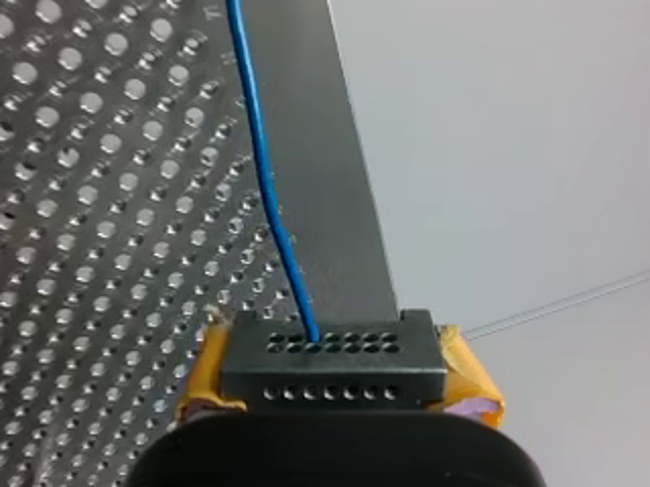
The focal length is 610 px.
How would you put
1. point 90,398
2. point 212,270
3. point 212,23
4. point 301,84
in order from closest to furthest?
point 212,23, point 301,84, point 212,270, point 90,398

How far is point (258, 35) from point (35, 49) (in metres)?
0.09

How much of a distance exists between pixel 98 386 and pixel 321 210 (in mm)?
164

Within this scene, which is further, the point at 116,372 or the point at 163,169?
the point at 116,372

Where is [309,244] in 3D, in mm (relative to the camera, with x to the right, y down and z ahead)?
(-8, 1, 330)

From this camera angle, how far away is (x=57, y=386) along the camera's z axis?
341 mm

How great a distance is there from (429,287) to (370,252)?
65 mm

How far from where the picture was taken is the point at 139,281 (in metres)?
0.32

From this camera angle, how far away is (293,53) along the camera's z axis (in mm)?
279

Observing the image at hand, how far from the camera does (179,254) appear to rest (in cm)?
31.7

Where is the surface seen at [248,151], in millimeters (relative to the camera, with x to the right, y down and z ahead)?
(-37, -45, 298)

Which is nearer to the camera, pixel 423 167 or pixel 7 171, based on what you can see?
pixel 7 171

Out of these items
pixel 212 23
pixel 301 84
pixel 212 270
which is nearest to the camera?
pixel 212 23

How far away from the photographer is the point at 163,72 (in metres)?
0.27

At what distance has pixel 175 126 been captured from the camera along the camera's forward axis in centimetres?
28.5

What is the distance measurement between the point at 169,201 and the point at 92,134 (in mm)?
47

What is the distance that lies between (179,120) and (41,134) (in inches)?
2.38

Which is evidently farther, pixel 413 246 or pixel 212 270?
pixel 413 246

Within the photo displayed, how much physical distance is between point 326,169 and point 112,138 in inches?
4.03

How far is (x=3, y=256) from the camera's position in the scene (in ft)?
0.98

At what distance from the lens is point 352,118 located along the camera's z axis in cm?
30.0

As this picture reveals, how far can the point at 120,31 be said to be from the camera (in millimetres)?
260

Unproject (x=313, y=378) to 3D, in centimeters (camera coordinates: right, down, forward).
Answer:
(-0.2, 2.4, 10.7)
